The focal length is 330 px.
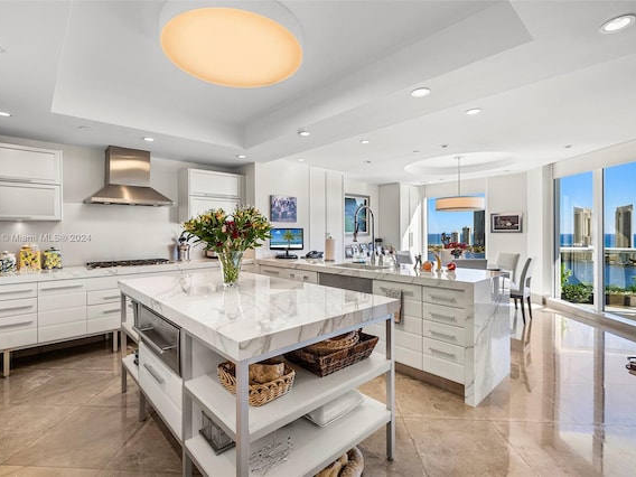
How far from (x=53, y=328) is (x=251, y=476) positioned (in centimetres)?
315

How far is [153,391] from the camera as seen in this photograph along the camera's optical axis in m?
1.86

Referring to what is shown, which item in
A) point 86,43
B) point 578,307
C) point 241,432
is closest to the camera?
point 241,432

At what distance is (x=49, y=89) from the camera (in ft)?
8.00

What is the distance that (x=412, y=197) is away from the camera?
8.13m

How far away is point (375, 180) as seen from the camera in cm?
765

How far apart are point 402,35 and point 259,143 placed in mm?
2091

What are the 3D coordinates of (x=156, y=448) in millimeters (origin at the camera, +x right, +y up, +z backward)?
(-1003, -1297, -1973)

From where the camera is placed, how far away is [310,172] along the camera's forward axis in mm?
5878

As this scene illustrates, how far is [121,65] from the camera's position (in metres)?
2.58

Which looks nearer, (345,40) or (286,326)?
(286,326)

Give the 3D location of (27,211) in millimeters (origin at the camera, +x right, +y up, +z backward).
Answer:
(-3072, 289, -3318)

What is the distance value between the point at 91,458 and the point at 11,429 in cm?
78

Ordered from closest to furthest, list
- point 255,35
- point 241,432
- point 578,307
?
point 241,432, point 255,35, point 578,307

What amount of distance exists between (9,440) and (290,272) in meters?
2.77

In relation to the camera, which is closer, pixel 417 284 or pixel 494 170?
pixel 417 284

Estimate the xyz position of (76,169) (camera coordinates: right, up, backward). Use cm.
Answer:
(-299, 85, -391)

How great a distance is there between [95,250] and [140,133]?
65.3 inches

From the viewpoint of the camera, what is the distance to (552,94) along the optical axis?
9.99 ft

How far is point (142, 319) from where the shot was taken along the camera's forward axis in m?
2.01

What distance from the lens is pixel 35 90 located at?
244 cm

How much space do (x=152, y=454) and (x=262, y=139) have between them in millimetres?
3096

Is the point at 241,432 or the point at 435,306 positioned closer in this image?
the point at 241,432
